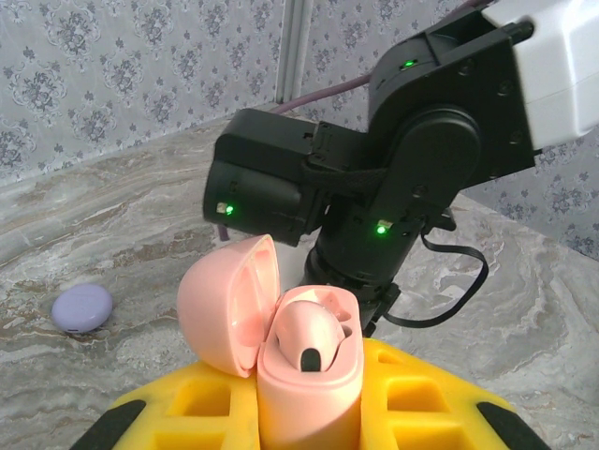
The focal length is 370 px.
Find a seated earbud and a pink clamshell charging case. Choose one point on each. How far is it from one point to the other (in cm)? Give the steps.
Seated earbud: at (309, 332), depth ≈ 6.7 cm
Pink clamshell charging case: at (231, 305), depth ≈ 6.5 cm
Offset across the image ≈ 1.5 cm
Depth offset = 6.7 - 6.5 = 0.2 cm
Straight-line distance = sqrt(offset across the image^2 + depth offset^2) = sqrt(1.5^2 + 0.2^2) = 1.5 cm
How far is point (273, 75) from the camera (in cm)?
81.1
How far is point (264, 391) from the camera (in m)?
0.06
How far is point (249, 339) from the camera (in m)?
0.07
